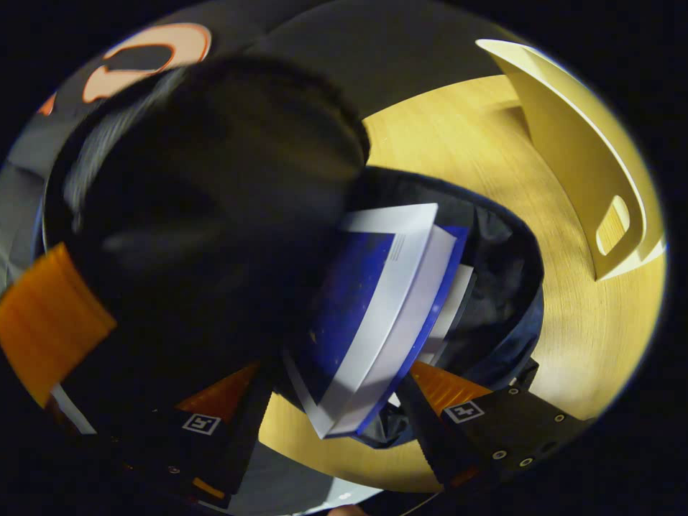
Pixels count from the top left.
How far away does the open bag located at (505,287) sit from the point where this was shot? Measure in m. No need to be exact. I'd estimate 0.16 m.
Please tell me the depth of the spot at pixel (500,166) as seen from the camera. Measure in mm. 214 mm.
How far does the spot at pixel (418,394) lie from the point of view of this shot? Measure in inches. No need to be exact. 3 in, roughly.
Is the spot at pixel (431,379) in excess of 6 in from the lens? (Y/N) N
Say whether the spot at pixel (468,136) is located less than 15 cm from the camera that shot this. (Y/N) N
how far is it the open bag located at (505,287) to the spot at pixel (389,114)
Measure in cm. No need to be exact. Around 41 cm, point to point.
